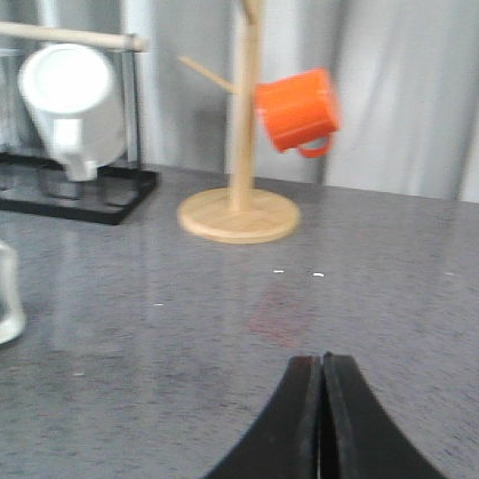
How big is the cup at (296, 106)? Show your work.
Real size ≈ 9.0 cm
Opposite edges: (289, 78), (311, 157)
Size in the image = √((311 − 289)² + (157 − 78)²) = 82 px
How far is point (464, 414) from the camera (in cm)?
38.7
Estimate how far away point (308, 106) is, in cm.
55.2
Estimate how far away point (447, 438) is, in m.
0.36
